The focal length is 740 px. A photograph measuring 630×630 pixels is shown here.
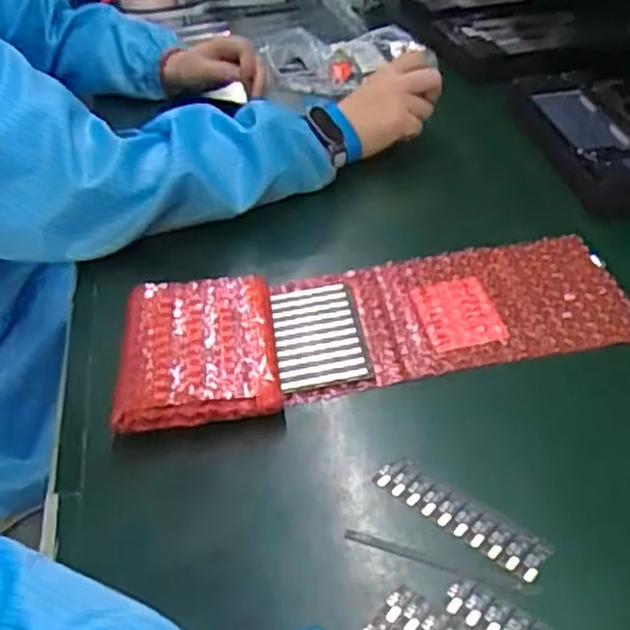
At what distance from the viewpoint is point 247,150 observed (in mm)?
619

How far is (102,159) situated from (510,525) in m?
0.409

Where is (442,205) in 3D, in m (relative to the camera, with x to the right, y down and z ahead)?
(0.118, -0.101, 0.678)

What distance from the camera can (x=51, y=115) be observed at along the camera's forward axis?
1.912 feet

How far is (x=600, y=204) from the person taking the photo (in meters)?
0.620

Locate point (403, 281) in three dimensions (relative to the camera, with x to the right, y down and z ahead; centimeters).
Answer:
(6.4, -2.4, 53.3)

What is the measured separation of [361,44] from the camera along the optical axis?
95.5cm

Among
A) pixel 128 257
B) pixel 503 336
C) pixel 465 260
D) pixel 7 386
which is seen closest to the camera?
pixel 503 336

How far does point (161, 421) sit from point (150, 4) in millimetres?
863

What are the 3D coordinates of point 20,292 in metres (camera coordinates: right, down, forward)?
(-0.269, -0.021, 0.702)

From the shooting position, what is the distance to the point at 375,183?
2.208 ft

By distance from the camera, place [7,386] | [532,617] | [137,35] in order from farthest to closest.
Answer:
1. [137,35]
2. [7,386]
3. [532,617]

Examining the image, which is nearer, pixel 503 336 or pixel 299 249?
pixel 503 336

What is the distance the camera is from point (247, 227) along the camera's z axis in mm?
641

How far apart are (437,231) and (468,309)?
189 millimetres

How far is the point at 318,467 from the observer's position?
1.365ft

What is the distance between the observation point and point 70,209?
1.922 feet

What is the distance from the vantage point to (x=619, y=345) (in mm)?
461

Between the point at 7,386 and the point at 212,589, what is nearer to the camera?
the point at 212,589

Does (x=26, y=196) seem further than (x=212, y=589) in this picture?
Yes

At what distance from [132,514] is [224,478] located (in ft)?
0.173

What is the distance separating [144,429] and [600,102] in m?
0.577

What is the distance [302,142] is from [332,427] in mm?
284
